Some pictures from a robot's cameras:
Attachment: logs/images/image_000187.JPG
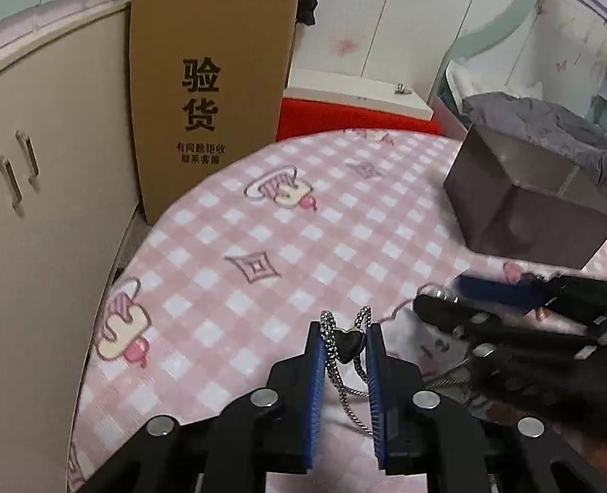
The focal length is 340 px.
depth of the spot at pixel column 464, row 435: 6.1 centimetres
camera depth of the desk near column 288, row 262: 20.3 centimetres
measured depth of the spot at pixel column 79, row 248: 70.3 centimetres
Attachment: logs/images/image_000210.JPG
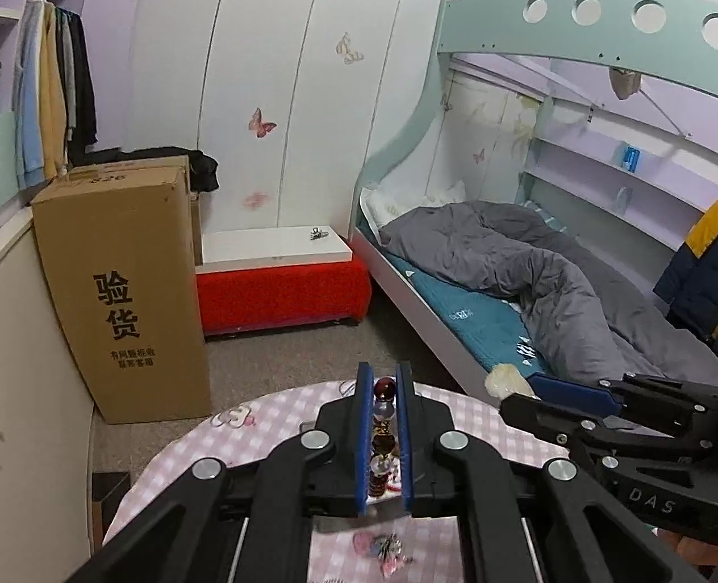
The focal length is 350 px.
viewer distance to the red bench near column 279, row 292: 140.3 centimetres
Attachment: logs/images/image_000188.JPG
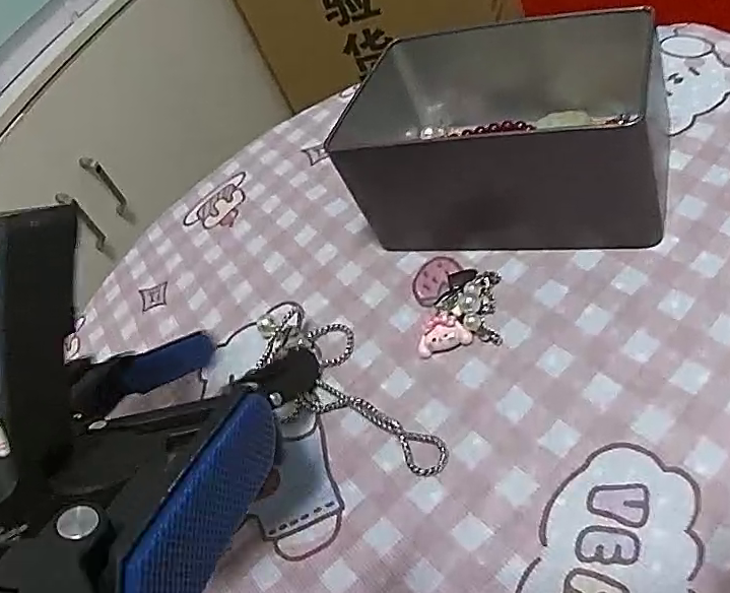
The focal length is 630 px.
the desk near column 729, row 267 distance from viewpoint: 22.4 centimetres
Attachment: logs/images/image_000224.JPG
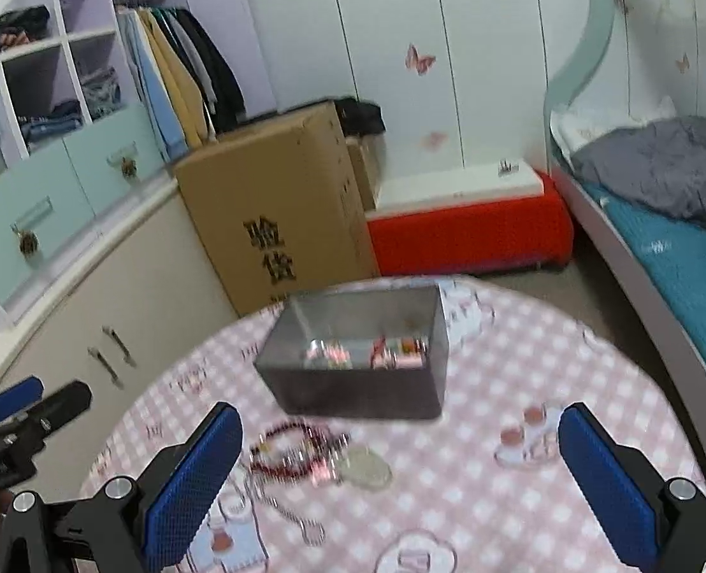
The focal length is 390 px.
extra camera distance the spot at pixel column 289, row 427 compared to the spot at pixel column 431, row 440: 4.8 centimetres
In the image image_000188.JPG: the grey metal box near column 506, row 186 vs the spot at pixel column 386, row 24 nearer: the grey metal box near column 506, row 186
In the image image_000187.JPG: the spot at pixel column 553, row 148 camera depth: 100.2 centimetres
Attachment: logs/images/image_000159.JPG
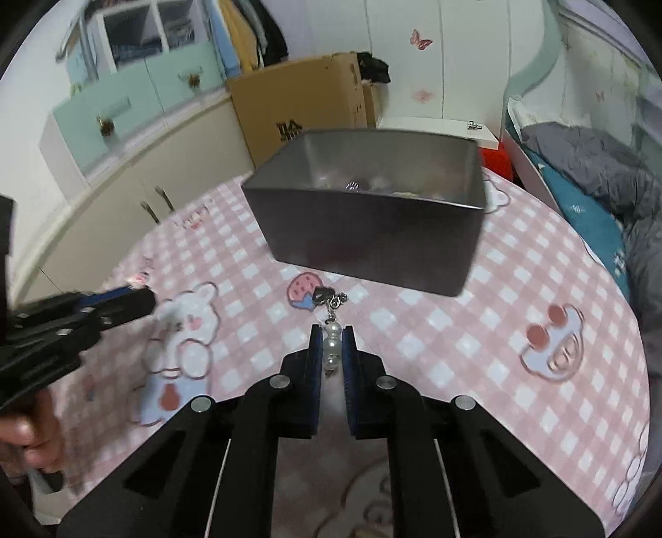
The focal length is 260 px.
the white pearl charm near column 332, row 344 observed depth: 13.3 centimetres
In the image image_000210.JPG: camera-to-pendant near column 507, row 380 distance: 17.2 centimetres
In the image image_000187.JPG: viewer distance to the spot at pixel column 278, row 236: 21.6 centimetres
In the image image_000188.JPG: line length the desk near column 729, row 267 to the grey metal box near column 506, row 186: 10.0 centimetres
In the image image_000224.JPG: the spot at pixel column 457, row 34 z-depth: 127.6 centimetres
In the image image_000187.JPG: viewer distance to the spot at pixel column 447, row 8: 120.4 centimetres
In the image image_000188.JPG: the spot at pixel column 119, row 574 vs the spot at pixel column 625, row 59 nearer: the spot at pixel column 119, row 574
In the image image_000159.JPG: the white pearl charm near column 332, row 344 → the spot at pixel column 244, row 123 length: 100.8 centimetres
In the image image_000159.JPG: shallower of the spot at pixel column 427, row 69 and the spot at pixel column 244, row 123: the spot at pixel column 244, row 123
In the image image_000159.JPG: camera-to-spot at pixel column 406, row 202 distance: 11.1 centimetres
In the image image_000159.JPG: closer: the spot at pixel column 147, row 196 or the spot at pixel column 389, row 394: the spot at pixel column 389, row 394
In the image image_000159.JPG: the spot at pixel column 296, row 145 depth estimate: 18.9 centimetres
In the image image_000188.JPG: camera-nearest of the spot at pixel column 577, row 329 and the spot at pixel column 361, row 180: the spot at pixel column 577, row 329
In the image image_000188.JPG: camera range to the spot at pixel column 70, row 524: 7.8 centimetres
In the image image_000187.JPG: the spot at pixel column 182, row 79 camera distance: 80.3 centimetres
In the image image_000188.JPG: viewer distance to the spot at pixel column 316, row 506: 24.6 centimetres
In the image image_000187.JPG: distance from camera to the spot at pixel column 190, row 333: 16.1 centimetres
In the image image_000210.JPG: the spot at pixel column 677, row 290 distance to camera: 100.7 centimetres
